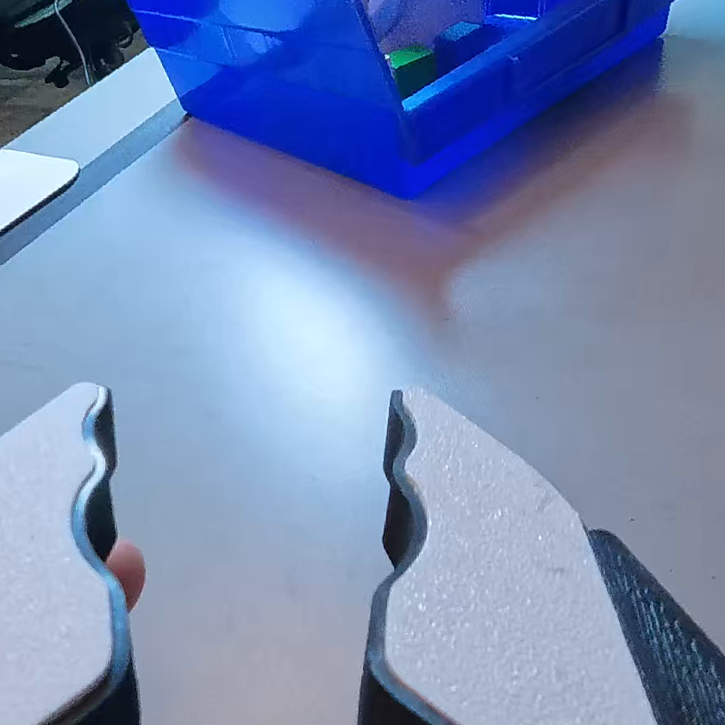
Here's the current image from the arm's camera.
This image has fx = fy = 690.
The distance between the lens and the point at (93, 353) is 33.5 cm.
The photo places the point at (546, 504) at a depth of 10.0 cm.
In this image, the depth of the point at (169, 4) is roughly 44.1 cm.
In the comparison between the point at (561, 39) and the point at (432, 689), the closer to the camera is the point at (432, 689).
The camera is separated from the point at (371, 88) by 33.3 cm.
